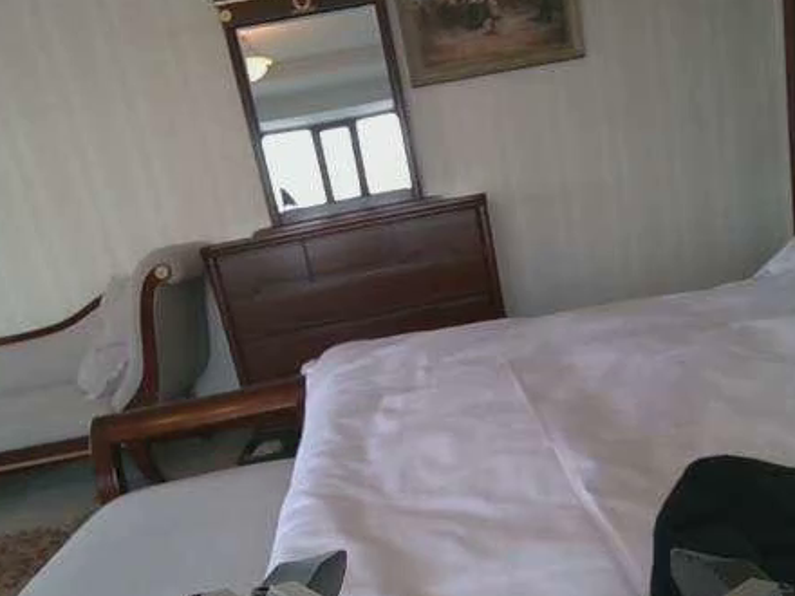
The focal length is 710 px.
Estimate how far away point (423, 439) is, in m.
0.86
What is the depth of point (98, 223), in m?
3.16
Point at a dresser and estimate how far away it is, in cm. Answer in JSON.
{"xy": [409, 266], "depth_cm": 288.1}
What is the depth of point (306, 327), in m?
2.90
